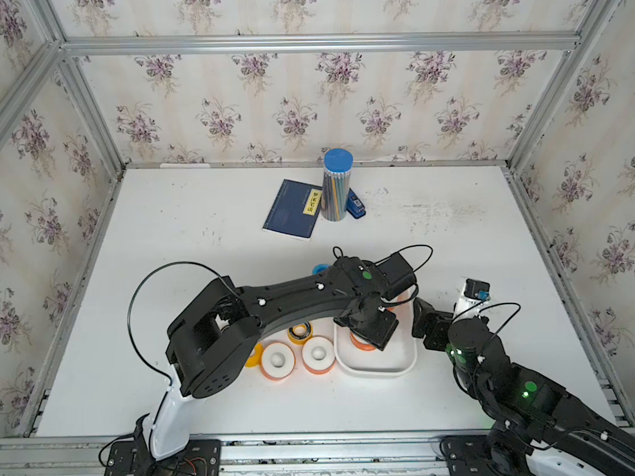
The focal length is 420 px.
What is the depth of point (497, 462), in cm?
67.2
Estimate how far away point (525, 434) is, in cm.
57.1
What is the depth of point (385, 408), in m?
0.82
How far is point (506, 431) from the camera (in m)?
0.66
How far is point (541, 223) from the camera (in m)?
1.16
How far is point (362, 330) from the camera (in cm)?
75.4
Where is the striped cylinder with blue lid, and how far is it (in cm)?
(336, 186), 100.3 cm
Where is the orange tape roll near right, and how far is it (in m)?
(318, 351), 0.874 m
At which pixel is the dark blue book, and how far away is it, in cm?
(294, 212), 111.2 cm
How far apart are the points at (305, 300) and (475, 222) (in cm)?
72.9
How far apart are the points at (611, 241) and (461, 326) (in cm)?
54.9
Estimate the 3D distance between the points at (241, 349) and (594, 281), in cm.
90.3
